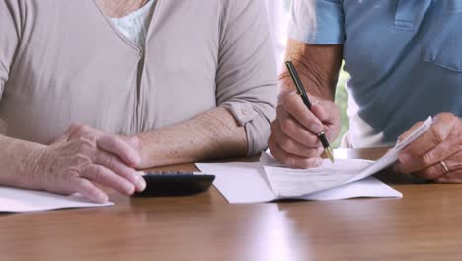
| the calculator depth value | 4.5 feet |
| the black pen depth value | 5.1 feet |
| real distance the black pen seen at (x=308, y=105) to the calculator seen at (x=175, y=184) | 0.9 feet |
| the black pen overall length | 0.5 feet |
